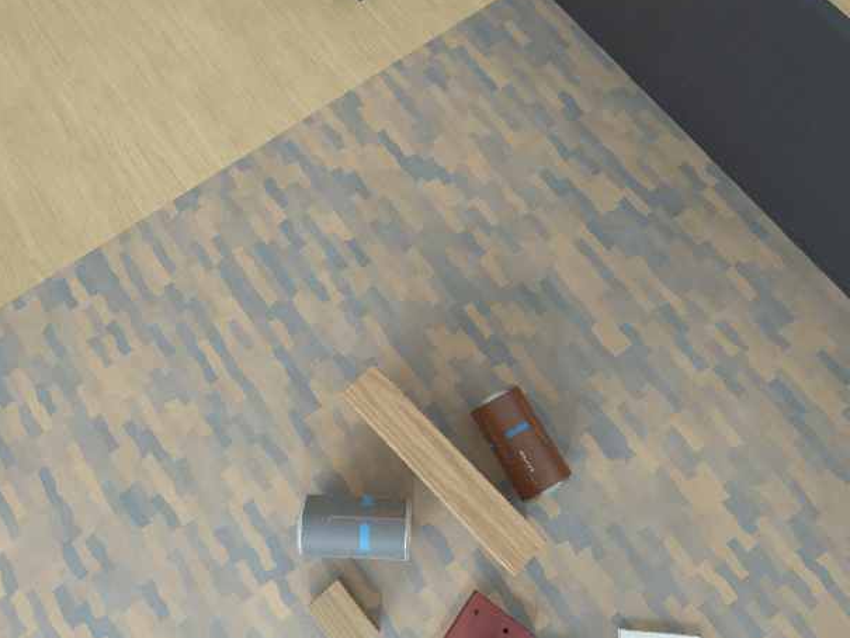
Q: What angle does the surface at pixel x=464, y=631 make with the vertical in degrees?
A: 90
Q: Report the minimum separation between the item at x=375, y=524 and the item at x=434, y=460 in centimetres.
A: 2.5
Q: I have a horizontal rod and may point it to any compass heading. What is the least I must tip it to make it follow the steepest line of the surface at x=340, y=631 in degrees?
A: 0
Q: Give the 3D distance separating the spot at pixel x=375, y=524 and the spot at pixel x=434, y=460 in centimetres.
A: 11.3
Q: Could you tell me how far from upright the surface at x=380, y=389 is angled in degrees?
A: 90
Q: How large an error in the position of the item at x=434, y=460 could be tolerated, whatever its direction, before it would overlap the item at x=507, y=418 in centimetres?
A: 2.0
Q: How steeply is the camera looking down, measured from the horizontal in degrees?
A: 74
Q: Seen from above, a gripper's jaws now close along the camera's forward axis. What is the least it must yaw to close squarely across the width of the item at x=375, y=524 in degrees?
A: 2
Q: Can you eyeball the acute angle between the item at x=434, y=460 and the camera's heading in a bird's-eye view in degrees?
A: 47
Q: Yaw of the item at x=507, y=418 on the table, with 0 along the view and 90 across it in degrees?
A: 32
